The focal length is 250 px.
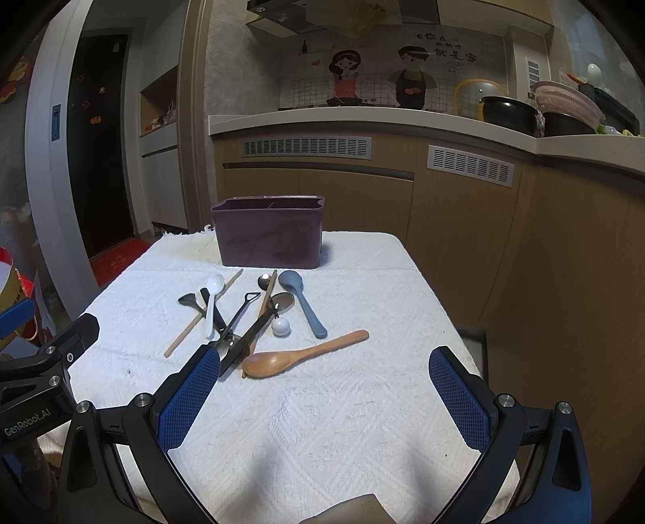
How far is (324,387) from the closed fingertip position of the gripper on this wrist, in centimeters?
11.9

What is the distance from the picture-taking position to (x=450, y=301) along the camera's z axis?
2.885 ft

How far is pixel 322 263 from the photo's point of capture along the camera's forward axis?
1.438ft

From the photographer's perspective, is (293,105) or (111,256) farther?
(111,256)

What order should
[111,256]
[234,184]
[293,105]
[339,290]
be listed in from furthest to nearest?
1. [111,256]
2. [293,105]
3. [234,184]
4. [339,290]

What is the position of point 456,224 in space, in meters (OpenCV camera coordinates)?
(0.449, -0.167, 0.742)

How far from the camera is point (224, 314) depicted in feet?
1.034

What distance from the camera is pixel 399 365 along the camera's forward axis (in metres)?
0.244

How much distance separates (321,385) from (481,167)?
0.777 m

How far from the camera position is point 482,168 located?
618 mm

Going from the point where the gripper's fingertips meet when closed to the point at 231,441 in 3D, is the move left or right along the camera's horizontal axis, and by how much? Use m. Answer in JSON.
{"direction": "left", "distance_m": 0.079}

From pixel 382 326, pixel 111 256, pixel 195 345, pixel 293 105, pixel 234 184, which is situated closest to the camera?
pixel 195 345

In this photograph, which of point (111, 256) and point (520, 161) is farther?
point (111, 256)

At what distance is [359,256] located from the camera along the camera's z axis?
46.4 centimetres

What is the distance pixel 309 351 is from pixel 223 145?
1140 millimetres

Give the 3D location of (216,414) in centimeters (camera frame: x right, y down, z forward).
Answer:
(-9.8, 12.9, 18.6)

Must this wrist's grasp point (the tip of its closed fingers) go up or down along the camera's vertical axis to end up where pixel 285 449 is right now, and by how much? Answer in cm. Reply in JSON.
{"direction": "down", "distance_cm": 10.6}

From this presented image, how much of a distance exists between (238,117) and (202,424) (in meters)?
1.409

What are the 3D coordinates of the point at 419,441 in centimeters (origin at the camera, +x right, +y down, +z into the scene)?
(8.2, 14.4, 16.7)

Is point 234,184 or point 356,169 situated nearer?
point 356,169

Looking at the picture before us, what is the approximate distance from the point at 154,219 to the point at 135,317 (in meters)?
2.221

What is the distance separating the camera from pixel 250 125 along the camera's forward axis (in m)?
0.882

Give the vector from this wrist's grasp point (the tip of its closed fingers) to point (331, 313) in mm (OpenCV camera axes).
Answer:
(9, 16, 192)

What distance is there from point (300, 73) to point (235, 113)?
0.541 m

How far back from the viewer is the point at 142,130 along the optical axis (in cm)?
153.7

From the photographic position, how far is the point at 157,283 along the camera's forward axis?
0.370m

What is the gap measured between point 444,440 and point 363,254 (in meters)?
0.361
